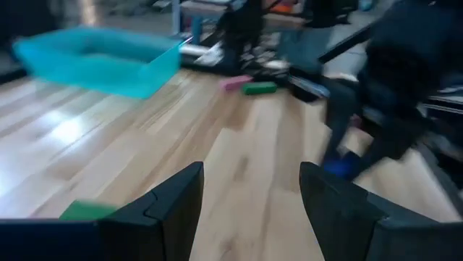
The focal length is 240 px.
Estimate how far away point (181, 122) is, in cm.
38.2
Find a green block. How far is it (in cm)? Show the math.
Pixel: (253, 88)
Edge pixels: (241, 89), (276, 87)
Size in pixels = sqrt((276 - 241)^2 + (89 - 87)^2) = 35 px
True size ≈ 7.7 cm
Distance from the camera = focal length * true size / size in pixels = 240 * 7.7 / 35 = 52.8 cm
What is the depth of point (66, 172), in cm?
27.2
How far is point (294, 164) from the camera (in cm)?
32.3
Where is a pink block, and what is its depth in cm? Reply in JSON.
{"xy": [232, 83], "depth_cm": 49.5}
